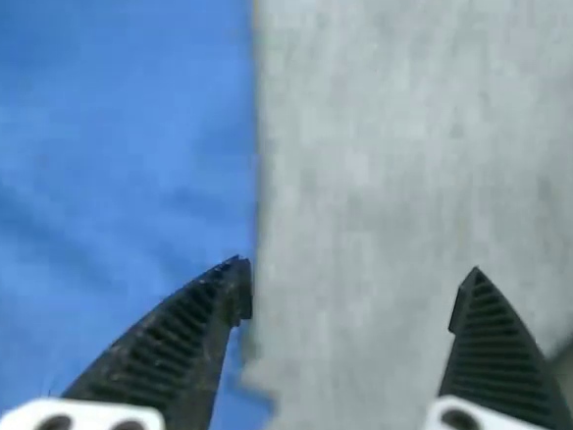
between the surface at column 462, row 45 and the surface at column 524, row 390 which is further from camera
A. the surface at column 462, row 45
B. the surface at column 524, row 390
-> A. the surface at column 462, row 45
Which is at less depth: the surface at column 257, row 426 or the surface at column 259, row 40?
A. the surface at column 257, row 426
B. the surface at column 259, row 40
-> B. the surface at column 259, row 40
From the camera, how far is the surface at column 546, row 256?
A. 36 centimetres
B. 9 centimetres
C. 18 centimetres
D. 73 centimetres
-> C. 18 centimetres
